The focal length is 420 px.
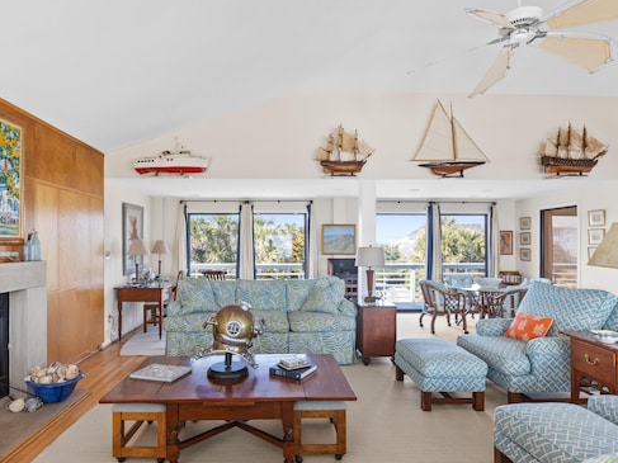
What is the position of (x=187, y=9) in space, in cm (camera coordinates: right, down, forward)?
(-79, -143, 269)

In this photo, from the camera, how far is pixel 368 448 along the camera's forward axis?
2642 millimetres

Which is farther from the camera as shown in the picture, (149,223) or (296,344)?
(149,223)

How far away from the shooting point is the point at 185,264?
8.06m

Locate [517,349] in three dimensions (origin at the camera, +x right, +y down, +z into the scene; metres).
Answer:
(1.69, 0.97, 3.48)

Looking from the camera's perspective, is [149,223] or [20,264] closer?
[20,264]

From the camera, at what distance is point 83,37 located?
8.47 feet

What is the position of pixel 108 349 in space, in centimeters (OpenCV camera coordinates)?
(-246, 145, 489)

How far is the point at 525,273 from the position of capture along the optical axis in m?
8.25

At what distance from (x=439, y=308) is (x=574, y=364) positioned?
3397mm

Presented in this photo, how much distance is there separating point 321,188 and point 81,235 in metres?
3.50

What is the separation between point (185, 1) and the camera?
103 inches

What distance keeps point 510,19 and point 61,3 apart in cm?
249

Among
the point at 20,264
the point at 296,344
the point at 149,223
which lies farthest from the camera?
the point at 149,223

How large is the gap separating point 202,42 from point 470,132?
3.71 meters

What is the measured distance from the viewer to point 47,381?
3.07 m

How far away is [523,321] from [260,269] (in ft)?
17.7

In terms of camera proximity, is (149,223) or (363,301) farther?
(149,223)

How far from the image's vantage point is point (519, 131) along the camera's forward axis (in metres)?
5.58

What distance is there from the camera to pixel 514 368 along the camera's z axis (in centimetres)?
329

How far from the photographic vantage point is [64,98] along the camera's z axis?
329cm

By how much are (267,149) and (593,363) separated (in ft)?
13.1

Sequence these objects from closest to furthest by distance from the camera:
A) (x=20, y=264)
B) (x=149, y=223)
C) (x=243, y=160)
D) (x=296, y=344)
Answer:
(x=20, y=264)
(x=296, y=344)
(x=243, y=160)
(x=149, y=223)
